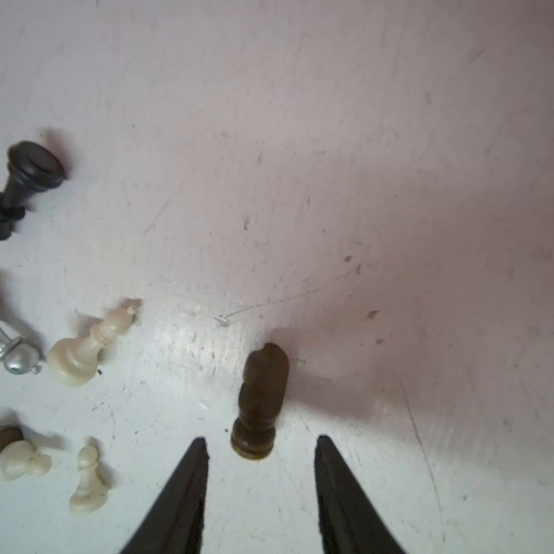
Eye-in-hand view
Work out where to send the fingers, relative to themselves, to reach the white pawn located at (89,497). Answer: left 0.081 m, down 0.061 m, forward 0.022 m
